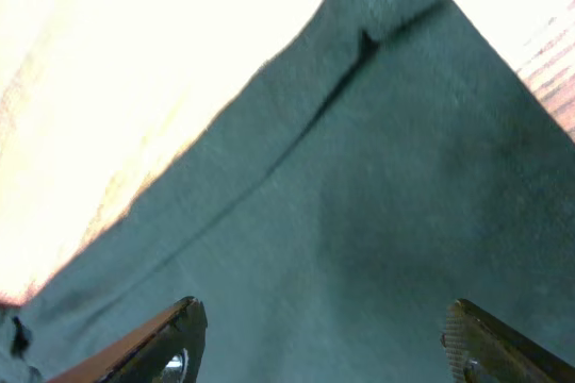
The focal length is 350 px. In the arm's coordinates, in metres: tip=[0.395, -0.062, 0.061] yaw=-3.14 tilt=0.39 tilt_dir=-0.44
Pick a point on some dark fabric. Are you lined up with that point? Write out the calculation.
Dark fabric: pixel (384, 190)
Where the gripper would land: (377, 229)
Error right in the image ≈ 0.003 m
Error up in the image ≈ 0.019 m
Image right, in the arm's axes = (cos(yaw), sin(yaw)) = (cos(-3.14), sin(-3.14)) = (-1.000, -0.002)
Image up, in the arm's axes = (-sin(yaw), cos(yaw)) = (0.002, -1.000)
Move = error right × image right + error up × image up = 0.003 × (-1.000, -0.002) + 0.019 × (0.002, -1.000) = (-0.003, -0.019) m
Goal = tip + move = (0.395, -0.062) + (-0.003, -0.019) = (0.392, -0.081) m
Length of the move = √((-0.003)² + (-0.019)²) = 0.019 m
Lined up (within 0.02 m)? 0.019 < 0.02, so yes
